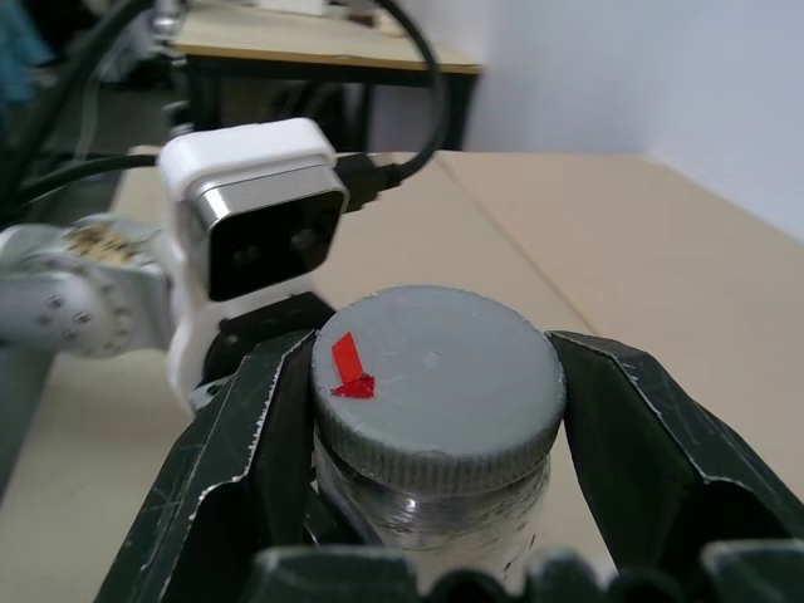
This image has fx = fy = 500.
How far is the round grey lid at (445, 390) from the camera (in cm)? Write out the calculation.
Real span ≈ 4.3 cm
Edge pixels: (314, 390), (564, 390)
Span in the image = 564 − 314 = 250 px
Distance = focal length × real span ÷ span in the image = 500 × 4.3 ÷ 250 = 8.6 cm
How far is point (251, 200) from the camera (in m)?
0.126
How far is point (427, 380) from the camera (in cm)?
8.6
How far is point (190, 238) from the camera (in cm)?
13.6
